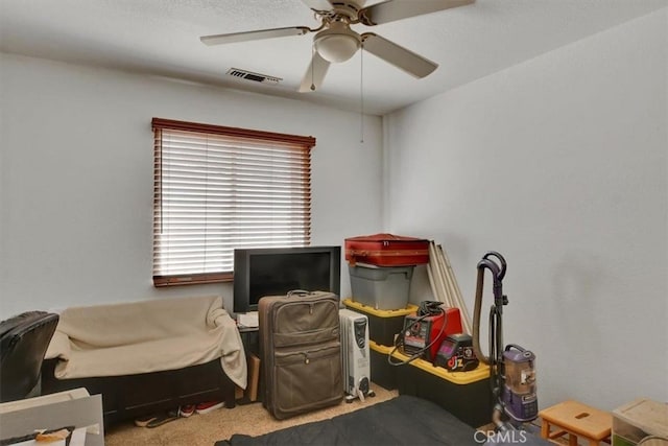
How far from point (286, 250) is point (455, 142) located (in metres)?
1.65

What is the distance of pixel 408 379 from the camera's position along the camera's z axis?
2801 mm

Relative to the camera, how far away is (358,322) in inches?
116

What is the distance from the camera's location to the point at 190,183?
3.11 metres

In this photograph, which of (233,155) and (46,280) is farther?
(233,155)

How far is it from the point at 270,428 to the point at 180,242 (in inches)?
60.0

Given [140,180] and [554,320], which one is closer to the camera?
[554,320]

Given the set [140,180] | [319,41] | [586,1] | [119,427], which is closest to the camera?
[319,41]

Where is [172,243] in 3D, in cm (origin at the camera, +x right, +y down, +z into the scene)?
(-125, 16, 305)

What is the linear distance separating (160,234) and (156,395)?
1152 millimetres

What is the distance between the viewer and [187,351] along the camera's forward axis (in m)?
2.58

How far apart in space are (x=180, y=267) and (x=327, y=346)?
4.31 feet

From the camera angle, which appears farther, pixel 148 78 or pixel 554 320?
pixel 148 78

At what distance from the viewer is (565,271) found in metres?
2.46

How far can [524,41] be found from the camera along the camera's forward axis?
2393 mm

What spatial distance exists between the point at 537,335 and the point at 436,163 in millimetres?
1586

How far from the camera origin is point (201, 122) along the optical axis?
316cm

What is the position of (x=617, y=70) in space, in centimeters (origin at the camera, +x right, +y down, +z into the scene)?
(160, -86, 222)

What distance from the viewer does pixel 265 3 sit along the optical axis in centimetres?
199

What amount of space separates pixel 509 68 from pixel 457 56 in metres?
0.45

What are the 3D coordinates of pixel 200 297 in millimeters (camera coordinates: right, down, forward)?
(-1041, 579, 3068)

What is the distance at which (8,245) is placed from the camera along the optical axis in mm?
2557

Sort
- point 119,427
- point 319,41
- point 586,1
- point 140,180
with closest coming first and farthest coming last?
point 319,41 < point 586,1 < point 119,427 < point 140,180
